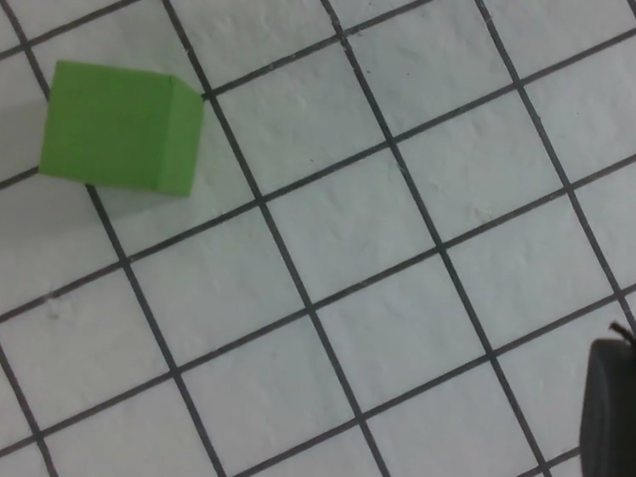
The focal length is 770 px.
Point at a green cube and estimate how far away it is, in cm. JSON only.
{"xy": [123, 114], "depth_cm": 22.1}
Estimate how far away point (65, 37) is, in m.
0.26
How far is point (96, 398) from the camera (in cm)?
24.7
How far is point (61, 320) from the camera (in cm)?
24.9
